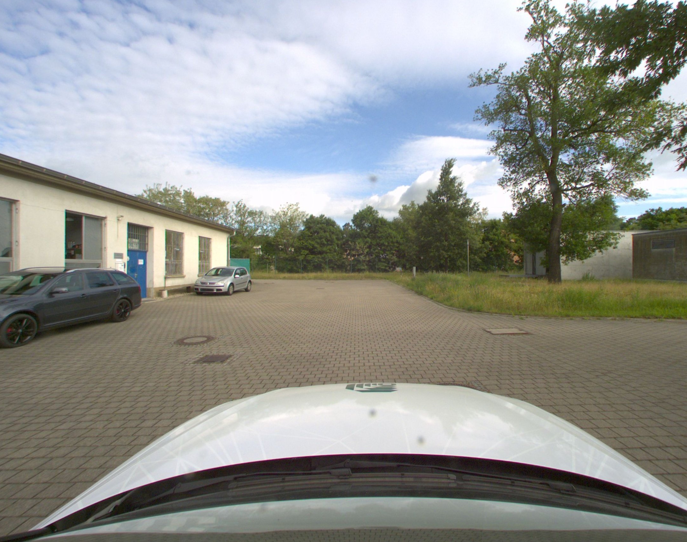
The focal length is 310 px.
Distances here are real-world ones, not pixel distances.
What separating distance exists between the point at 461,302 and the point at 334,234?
135 ft

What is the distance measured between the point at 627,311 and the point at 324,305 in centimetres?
942

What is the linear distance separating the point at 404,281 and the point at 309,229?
35.6m

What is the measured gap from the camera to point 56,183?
10.2 m

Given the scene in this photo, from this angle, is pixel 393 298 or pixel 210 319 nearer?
pixel 210 319

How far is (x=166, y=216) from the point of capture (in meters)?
15.7

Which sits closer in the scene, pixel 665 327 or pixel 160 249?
pixel 665 327

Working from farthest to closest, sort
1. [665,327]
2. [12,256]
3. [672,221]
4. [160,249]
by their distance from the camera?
[672,221] > [160,249] > [12,256] > [665,327]

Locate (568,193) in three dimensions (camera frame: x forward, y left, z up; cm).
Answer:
(1906, -1477, 497)

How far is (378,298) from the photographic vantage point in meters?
13.4

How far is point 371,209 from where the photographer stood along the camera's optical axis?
167 ft

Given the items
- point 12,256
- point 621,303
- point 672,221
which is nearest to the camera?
point 621,303

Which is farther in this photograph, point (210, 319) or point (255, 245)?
point (255, 245)

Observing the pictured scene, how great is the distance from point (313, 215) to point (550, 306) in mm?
45534

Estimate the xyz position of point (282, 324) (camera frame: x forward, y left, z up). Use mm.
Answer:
(8459, 1617, -1414)

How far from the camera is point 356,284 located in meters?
23.8

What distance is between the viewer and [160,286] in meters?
15.3

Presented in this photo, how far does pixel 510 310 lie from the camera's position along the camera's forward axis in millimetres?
8721

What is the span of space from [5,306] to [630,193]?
2335cm

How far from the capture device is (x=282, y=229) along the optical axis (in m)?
48.4

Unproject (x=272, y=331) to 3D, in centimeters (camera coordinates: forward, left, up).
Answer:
(771, 169, -144)

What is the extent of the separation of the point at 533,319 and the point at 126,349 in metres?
9.29

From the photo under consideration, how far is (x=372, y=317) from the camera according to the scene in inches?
358
